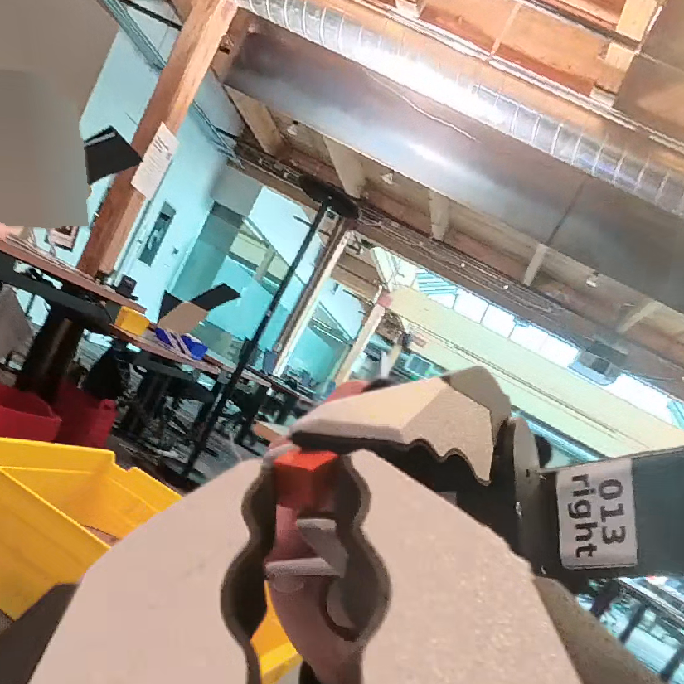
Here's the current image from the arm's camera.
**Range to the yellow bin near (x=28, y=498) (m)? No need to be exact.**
0.47 m

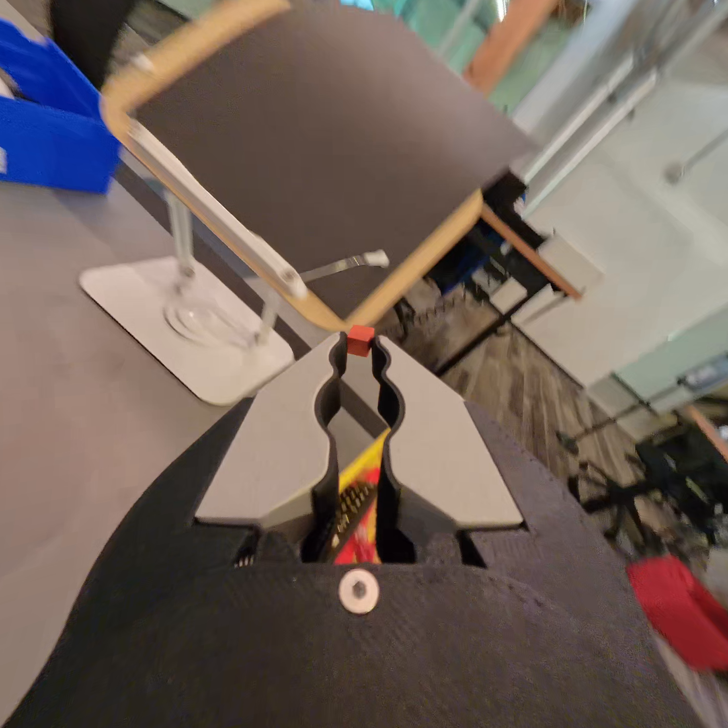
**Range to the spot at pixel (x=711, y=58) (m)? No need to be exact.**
2.94 m

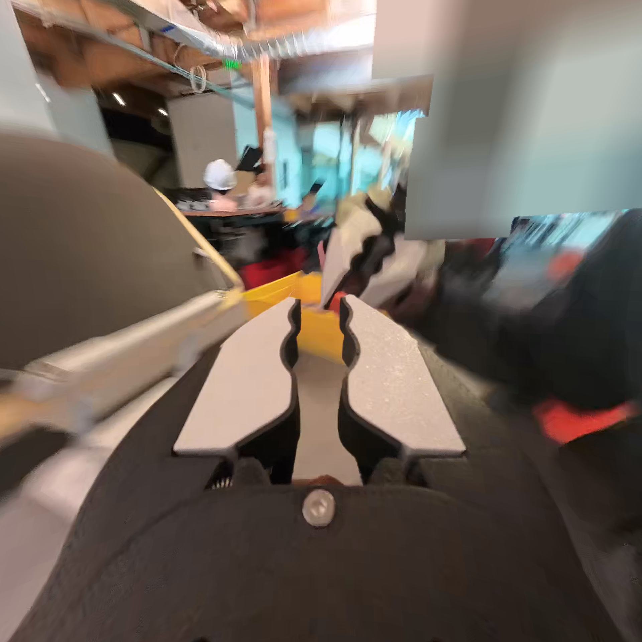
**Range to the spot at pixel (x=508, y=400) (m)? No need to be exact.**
0.42 m

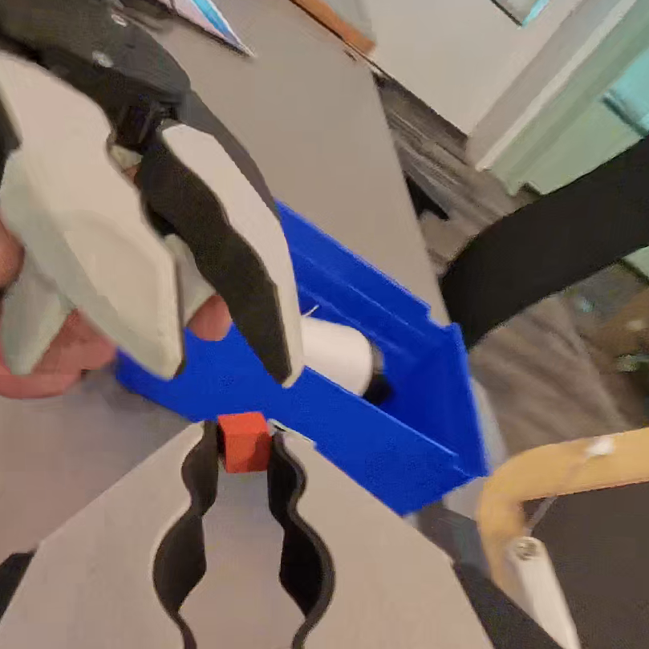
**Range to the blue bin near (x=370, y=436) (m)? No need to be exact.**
0.48 m

